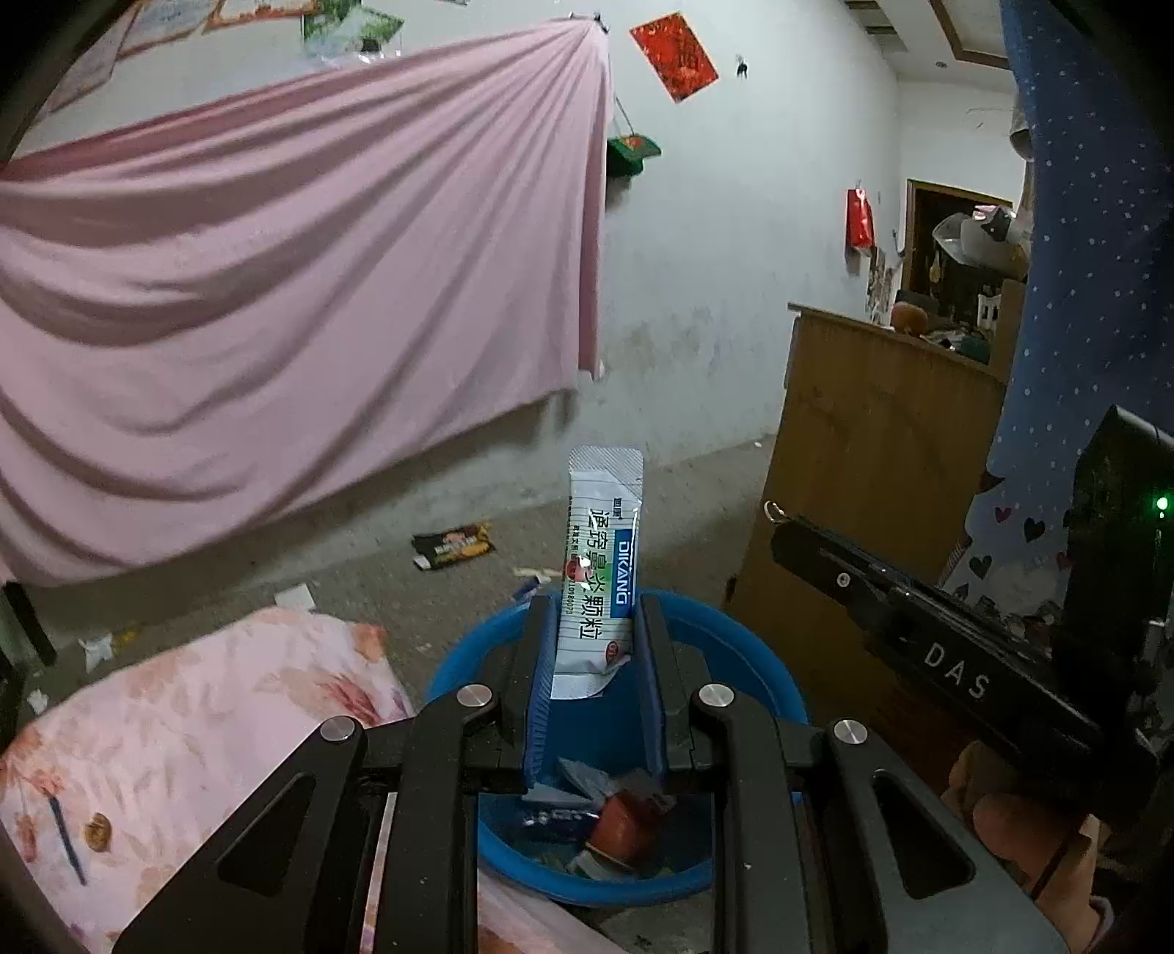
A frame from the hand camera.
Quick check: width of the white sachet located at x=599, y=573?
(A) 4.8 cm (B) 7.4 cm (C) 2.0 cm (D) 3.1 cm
(C) 2.0 cm
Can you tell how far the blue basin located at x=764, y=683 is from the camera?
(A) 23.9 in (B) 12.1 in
(B) 12.1 in
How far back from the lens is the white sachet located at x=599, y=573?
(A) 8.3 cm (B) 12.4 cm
(B) 12.4 cm
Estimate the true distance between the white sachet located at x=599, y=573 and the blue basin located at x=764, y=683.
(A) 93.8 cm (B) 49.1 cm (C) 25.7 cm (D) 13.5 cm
(C) 25.7 cm
